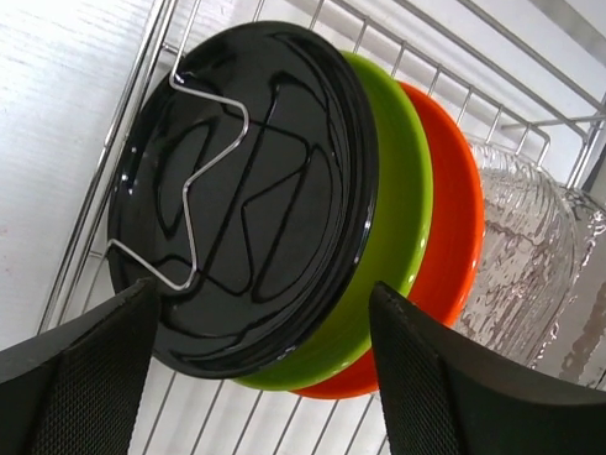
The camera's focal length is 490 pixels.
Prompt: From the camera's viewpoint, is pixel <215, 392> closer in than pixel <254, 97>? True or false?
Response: False

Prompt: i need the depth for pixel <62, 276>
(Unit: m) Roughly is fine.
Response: Approx. 0.25 meters

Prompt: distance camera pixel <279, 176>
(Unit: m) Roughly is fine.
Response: Approx. 0.18 meters

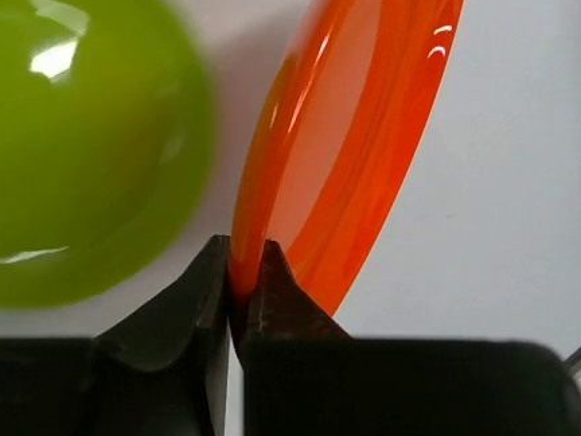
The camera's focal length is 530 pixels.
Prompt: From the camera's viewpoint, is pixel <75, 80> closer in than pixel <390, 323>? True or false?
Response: True

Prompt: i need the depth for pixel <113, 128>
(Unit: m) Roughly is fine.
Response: Approx. 0.23 meters

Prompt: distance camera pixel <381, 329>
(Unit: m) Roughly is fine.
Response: Approx. 0.35 meters

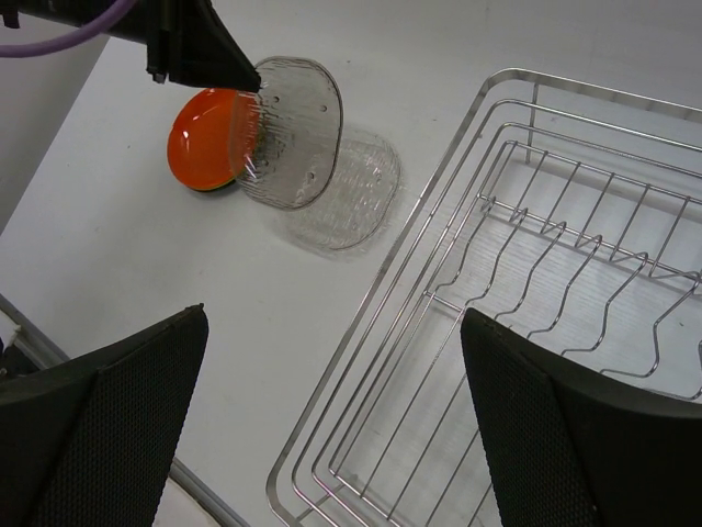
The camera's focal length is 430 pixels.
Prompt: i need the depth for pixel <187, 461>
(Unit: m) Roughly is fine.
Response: Approx. 0.50 meters

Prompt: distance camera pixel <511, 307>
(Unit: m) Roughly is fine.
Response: Approx. 0.40 meters

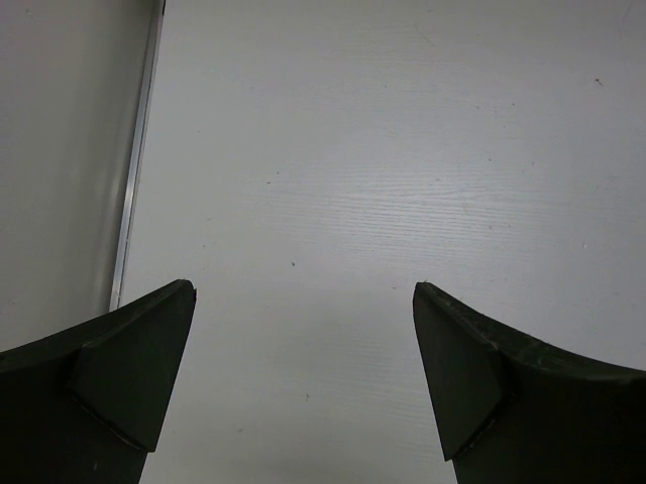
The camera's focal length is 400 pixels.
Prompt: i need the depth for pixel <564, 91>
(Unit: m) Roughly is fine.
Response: Approx. 0.41 meters

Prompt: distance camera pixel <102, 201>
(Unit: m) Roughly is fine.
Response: Approx. 0.48 meters

